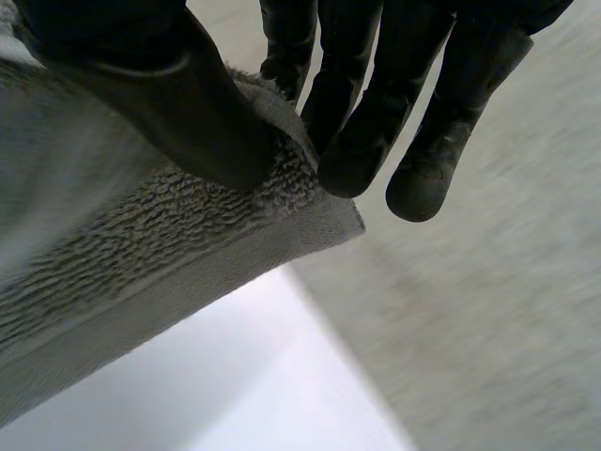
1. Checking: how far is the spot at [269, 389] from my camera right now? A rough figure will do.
approx. 46cm
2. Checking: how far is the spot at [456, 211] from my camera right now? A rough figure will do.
approx. 54cm
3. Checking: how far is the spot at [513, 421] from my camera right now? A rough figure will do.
approx. 54cm
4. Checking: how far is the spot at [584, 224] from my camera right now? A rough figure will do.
approx. 47cm
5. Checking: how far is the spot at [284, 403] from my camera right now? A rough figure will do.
approx. 46cm
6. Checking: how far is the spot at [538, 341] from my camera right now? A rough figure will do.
approx. 51cm
